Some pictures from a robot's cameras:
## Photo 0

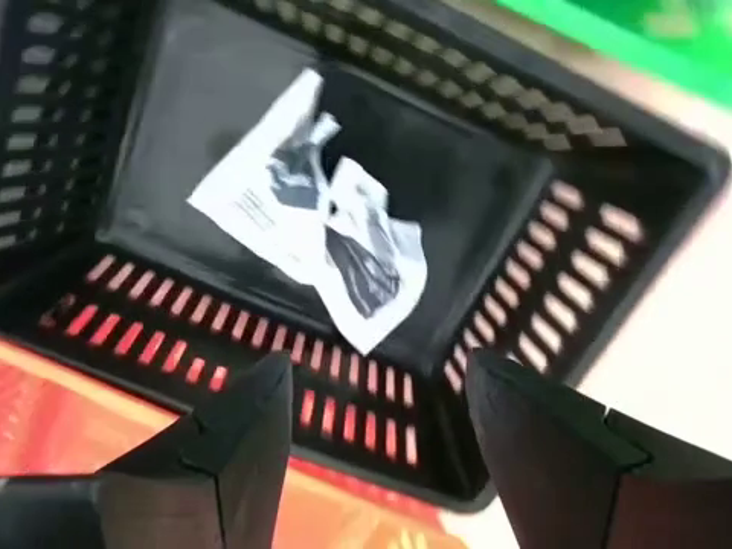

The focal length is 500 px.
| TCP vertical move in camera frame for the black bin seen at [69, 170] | up |
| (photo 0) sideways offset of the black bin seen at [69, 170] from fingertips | left: 8 centimeters |
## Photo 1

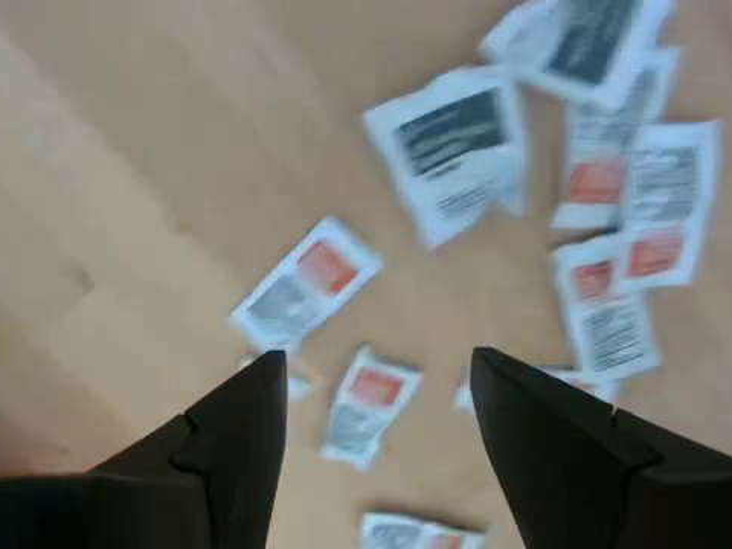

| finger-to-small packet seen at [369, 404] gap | 12 centimeters |
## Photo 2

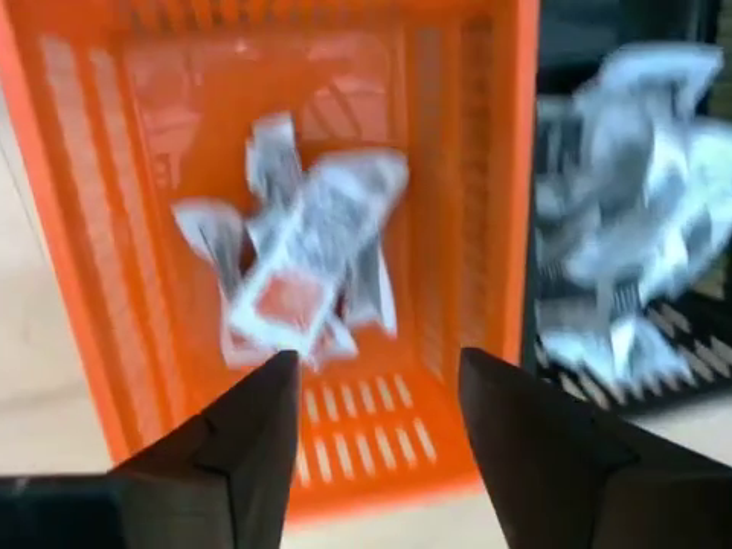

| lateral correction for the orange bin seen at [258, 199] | left |
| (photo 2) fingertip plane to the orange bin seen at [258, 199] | 6 centimeters |
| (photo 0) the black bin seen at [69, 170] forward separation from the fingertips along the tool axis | 4 centimeters |
